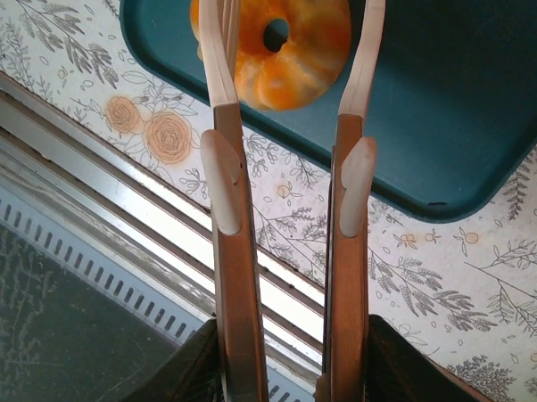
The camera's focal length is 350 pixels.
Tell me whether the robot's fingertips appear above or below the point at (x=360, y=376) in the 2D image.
above

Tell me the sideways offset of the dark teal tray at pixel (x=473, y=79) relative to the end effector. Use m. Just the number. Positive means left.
-0.108

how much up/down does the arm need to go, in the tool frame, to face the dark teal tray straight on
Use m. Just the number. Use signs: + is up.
0.053

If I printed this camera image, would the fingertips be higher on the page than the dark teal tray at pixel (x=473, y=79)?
no

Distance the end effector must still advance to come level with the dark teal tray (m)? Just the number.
0.147

